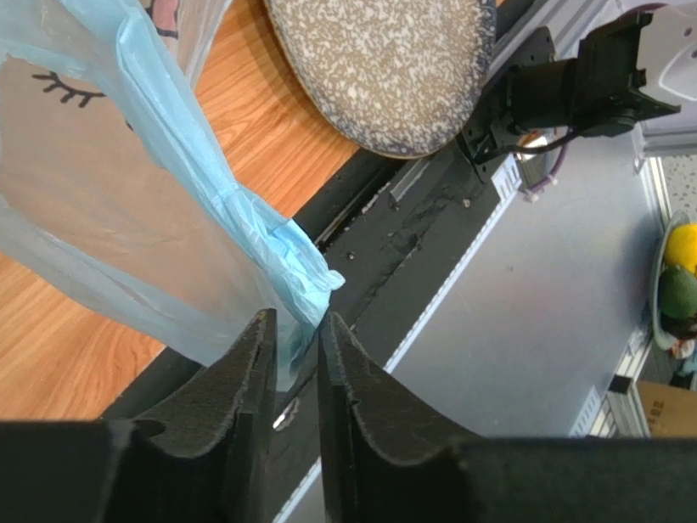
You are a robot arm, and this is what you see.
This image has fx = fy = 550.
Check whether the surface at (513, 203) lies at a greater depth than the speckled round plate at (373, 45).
Yes

